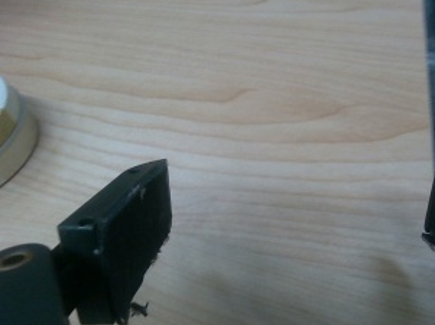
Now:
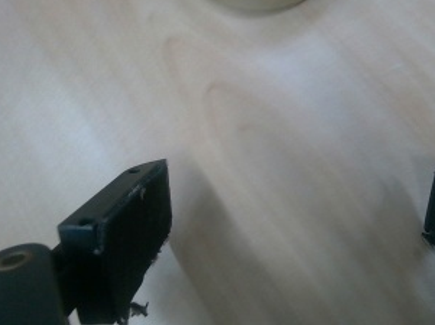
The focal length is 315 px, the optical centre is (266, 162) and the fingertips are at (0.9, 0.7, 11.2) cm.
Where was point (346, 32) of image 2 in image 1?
[65, 178]
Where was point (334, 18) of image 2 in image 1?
[48, 174]
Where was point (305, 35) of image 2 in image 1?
[26, 199]
